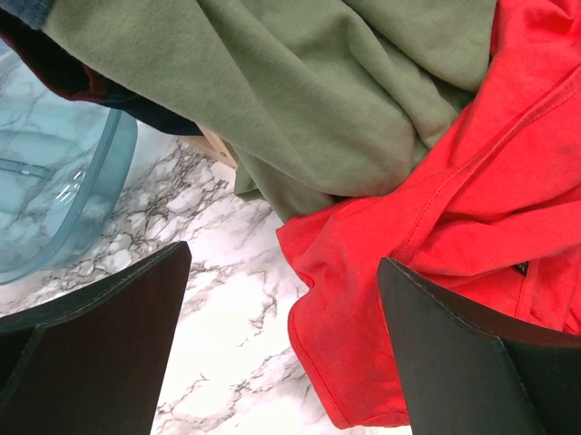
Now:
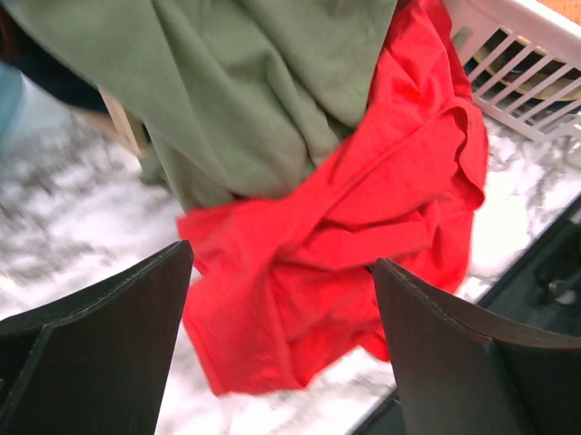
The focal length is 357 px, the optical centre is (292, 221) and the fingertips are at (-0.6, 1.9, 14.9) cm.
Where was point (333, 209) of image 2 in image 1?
[459, 198]
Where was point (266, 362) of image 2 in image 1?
[391, 391]
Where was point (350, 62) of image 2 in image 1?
[459, 5]
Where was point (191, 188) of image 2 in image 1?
[285, 196]
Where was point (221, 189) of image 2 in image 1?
[313, 193]
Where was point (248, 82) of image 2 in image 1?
[326, 60]
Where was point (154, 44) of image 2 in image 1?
[200, 37]
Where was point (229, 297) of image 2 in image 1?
[336, 316]
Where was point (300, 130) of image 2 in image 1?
[402, 105]
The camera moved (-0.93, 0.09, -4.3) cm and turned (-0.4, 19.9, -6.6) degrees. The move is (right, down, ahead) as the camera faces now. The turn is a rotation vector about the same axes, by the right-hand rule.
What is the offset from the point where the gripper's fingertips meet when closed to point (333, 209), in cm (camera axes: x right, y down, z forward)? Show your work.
Same point in image 1: (459, 198)
Lens distortion: small
Corrected for the turn = (459, 198) rotated by (0.4, -19.9, 6.6) degrees = (326, 209)
Shift in x = 326 - 333 = -7 px, too small to triangulate
Depth by eye ≈ 28.7 cm
Right of the camera = (x - centre x) * depth / focal length = (333 - 292) * 28.7 / 357 = 3.3 cm
Down from the camera = (y - centre y) * depth / focal length = (209 - 221) * 28.7 / 357 = -1.0 cm
From the fingertips = (right, down, depth) - fingertips = (3.3, -1.0, 28.7) - (-0.6, 1.9, 14.9) = (3.9, -2.9, 13.8) cm
Between the fingers? no
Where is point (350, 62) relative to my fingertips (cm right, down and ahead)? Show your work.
Same point in image 1: (459, 5)
Lens distortion: small
Corrected for the turn = (459, 5) rotated by (0.4, -19.9, 6.6) degrees = (346, 35)
Shift in y = 35 - 62 = -27 px
Pixels from centre = 35 - 221 = -186 px
Depth = (focal length * move down - pixels from centre * move ahead) / shift = (357 * 0.09 - (-186) * (-4.3)) / (-27) = (32.13 - 799.8) / (-27) = -767.67 / (-27) = 28.4 cm
Right of the camera ≈ 4.6 cm
Down from the camera ≈ -12.8 cm
From the fingertips = (right, down, depth) - fingertips = (4.6, -12.8, 28.4) - (-0.6, 1.9, 14.9) = (5.2, -14.7, 13.5) cm
Between the fingers? no
